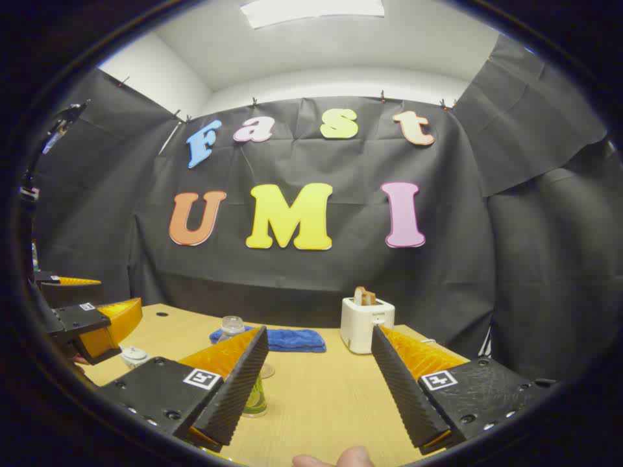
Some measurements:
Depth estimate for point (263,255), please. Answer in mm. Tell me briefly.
About 828 millimetres from the camera.
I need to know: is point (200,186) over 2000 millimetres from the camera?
no
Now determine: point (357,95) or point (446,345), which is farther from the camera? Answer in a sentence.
Point (357,95) sits farther back.
